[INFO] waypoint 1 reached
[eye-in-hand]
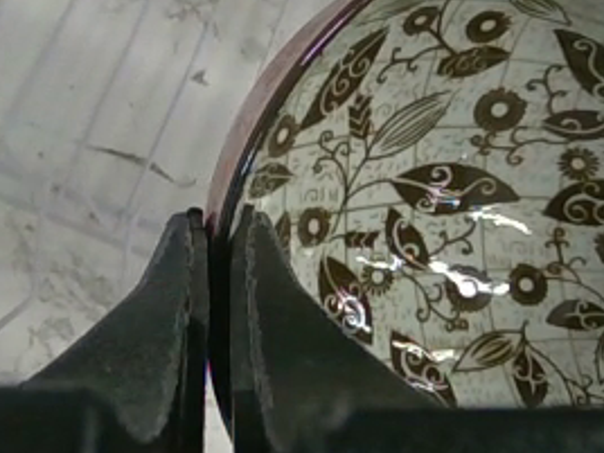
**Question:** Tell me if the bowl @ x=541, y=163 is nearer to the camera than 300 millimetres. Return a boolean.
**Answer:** True

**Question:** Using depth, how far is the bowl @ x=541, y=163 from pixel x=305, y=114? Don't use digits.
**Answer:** Fifty-nine millimetres

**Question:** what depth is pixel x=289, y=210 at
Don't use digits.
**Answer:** One hundred seventy-eight millimetres

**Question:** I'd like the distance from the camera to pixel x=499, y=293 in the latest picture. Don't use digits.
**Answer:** Two hundred five millimetres

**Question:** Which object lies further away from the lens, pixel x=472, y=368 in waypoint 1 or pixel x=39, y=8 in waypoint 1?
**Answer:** Pixel x=39, y=8 in waypoint 1

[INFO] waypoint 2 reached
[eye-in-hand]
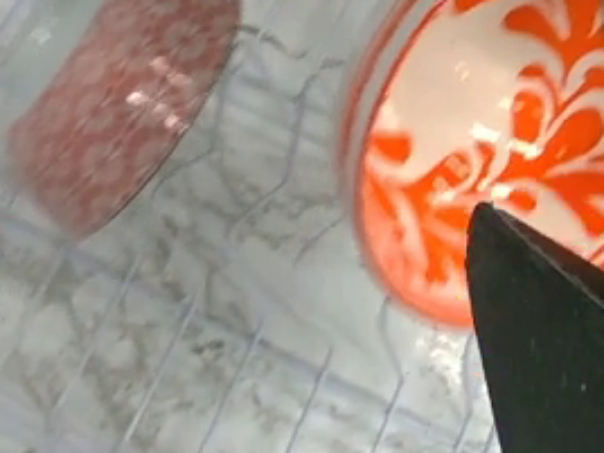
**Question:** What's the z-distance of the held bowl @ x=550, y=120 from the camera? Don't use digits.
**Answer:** Two hundred eighteen millimetres

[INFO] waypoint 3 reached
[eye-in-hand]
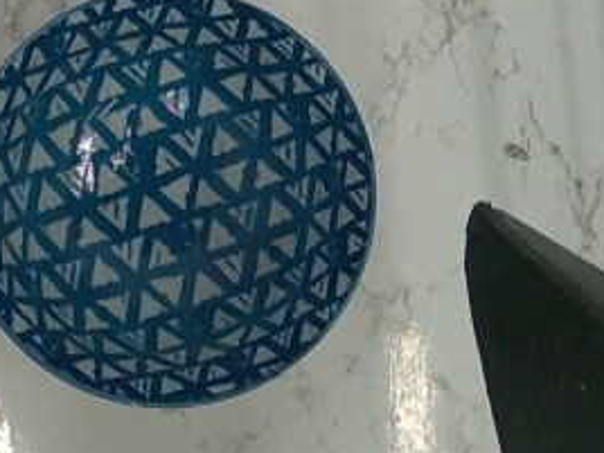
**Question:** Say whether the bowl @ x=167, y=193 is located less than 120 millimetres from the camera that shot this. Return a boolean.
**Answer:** False

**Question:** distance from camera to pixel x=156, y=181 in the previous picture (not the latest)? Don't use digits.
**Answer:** Four hundred seven millimetres

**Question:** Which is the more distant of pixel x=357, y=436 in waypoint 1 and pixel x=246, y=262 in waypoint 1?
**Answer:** Pixel x=246, y=262 in waypoint 1

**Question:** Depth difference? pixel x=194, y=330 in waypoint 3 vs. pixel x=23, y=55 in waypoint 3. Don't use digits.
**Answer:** Forty-one millimetres

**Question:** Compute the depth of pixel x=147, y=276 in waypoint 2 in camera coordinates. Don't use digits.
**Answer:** Three hundred ninety-five millimetres

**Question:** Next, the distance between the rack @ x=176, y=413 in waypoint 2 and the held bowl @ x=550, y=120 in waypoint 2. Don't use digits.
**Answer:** Two hundred twenty-four millimetres

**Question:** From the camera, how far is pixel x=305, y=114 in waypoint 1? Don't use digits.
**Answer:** One hundred seventy millimetres

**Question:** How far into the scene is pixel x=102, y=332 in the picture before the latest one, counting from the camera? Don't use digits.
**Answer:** Three hundred eighty-six millimetres

